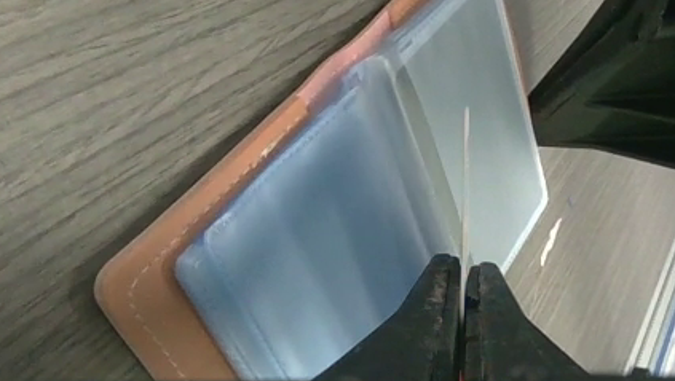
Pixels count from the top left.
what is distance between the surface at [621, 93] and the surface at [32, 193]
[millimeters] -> The surface at [621, 93] and the surface at [32, 193] sit about 174 mm from each other.
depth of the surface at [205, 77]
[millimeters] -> Seen from the camera, the surface at [205, 77] lies at a depth of 138 mm.
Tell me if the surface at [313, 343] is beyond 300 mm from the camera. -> No.
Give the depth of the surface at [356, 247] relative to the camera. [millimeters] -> The distance from the camera to the surface at [356, 247] is 166 mm.
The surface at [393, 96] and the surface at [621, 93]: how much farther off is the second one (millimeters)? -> In this image, the surface at [621, 93] is behind the surface at [393, 96] by roughly 43 mm.
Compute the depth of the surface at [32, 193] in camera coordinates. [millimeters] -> Seen from the camera, the surface at [32, 193] lies at a depth of 114 mm.
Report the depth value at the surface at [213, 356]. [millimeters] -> Seen from the camera, the surface at [213, 356] lies at a depth of 140 mm.
